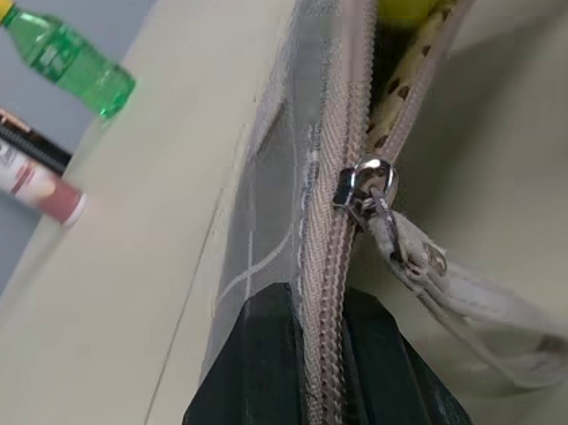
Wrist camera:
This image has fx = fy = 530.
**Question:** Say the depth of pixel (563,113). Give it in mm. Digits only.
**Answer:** 161

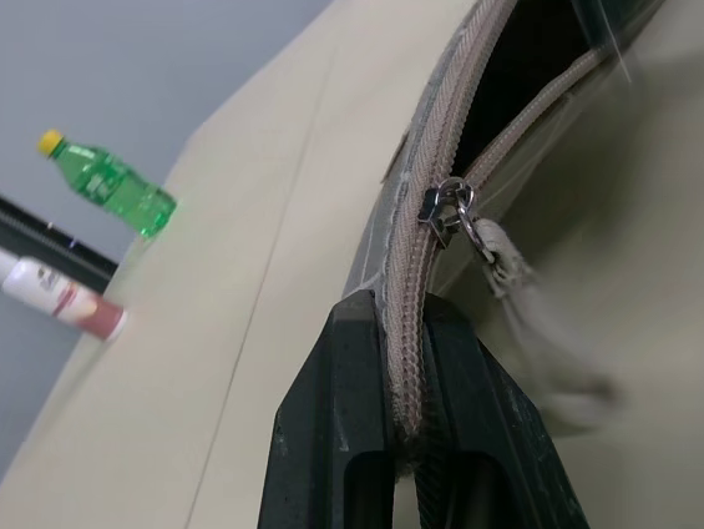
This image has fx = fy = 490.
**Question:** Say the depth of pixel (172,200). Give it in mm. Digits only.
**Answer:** 622

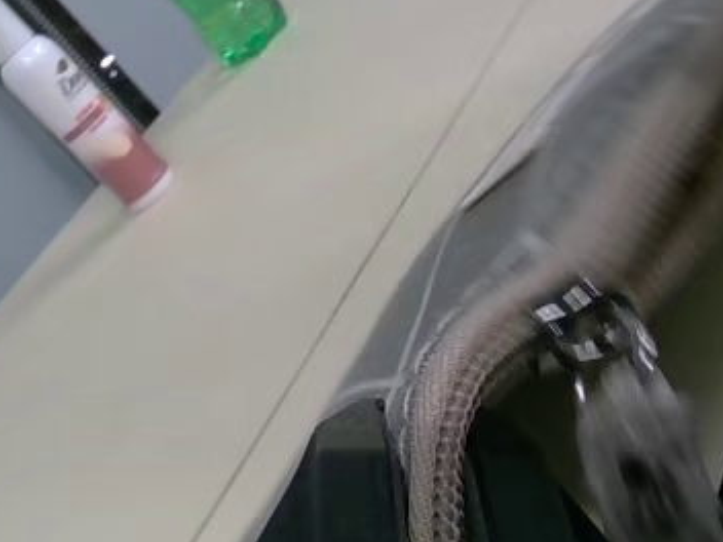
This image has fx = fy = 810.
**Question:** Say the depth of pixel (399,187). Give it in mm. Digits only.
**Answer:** 304

